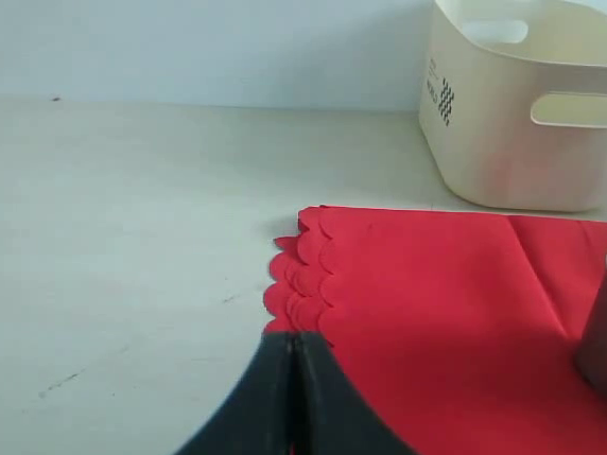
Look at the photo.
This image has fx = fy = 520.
tool tip to the red cloth at x=452, y=315 ... 270 millimeters
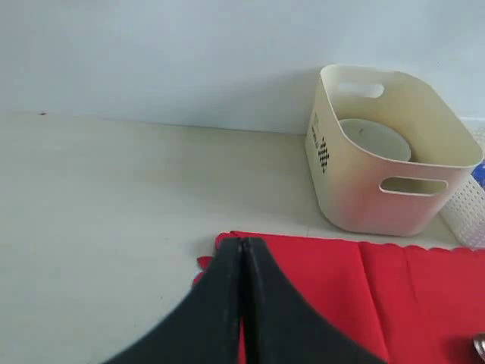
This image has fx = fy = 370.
tool tip to the red cloth at x=410, y=302 ... 387 millimeters
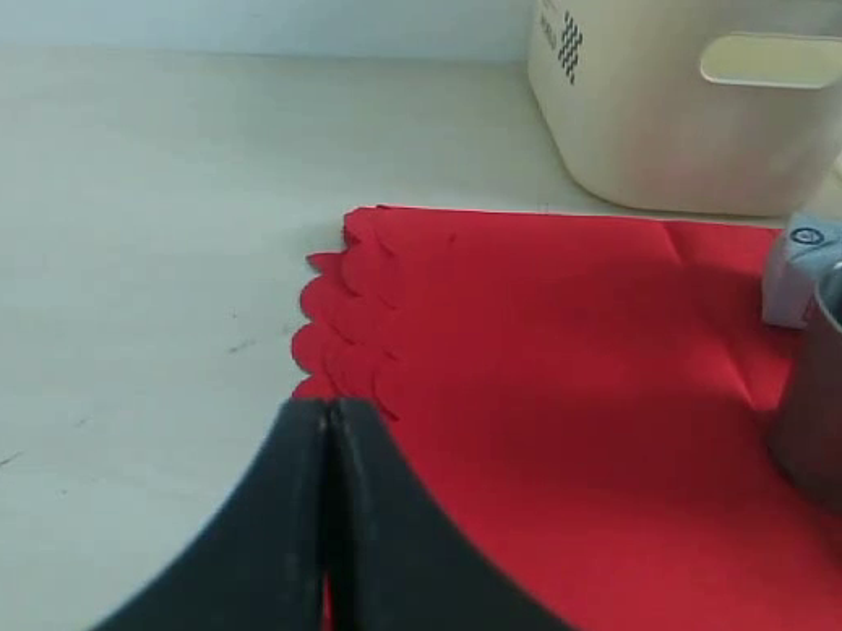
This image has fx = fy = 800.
tool tip to the red cloth at x=575, y=373 ... 270 millimeters
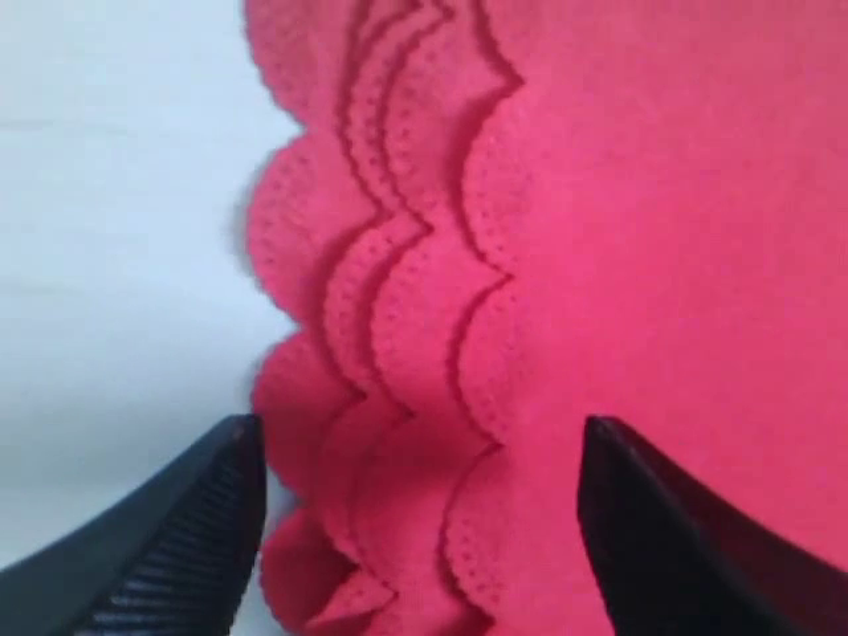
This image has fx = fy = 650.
tool tip to the red cloth at x=546, y=212 ... 51 millimeters
